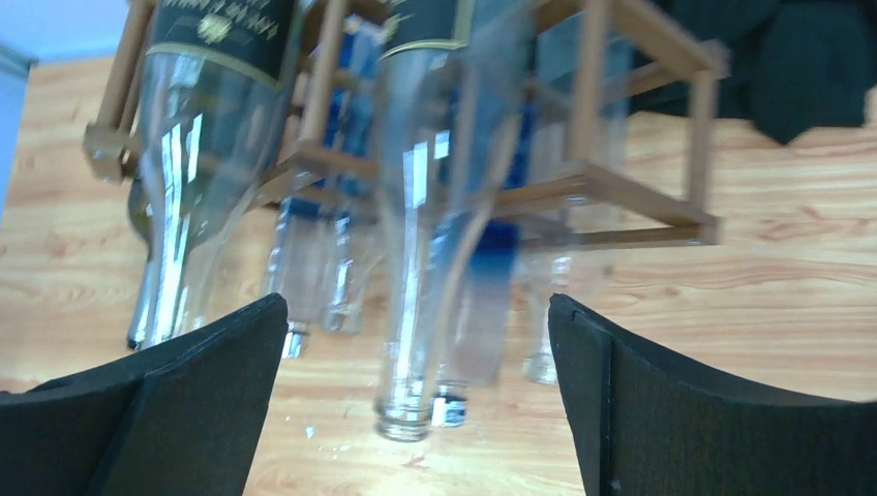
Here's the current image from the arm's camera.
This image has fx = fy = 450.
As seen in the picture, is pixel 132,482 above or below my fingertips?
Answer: below
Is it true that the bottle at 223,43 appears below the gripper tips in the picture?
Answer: no
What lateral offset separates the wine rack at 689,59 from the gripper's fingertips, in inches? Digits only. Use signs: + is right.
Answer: 6.5
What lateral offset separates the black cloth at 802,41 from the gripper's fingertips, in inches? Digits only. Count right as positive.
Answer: 12.3
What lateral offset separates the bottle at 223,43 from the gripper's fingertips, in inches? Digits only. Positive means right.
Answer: -4.5
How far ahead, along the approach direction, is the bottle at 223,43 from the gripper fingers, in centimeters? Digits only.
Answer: 16.7
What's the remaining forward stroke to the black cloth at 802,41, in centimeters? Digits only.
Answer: 28.7
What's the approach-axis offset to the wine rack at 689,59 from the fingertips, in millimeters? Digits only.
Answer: 186
